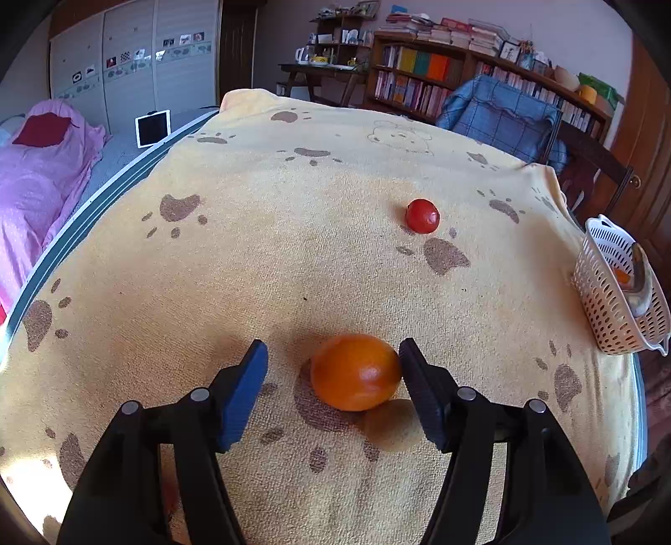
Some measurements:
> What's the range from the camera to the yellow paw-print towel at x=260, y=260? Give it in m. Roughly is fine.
0.17
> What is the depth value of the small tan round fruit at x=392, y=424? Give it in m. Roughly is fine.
0.10
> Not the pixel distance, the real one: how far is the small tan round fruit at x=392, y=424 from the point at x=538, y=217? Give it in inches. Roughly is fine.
14
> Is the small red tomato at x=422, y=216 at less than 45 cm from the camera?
Yes
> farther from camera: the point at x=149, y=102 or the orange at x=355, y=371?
point at x=149, y=102
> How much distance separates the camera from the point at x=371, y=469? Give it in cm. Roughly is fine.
10
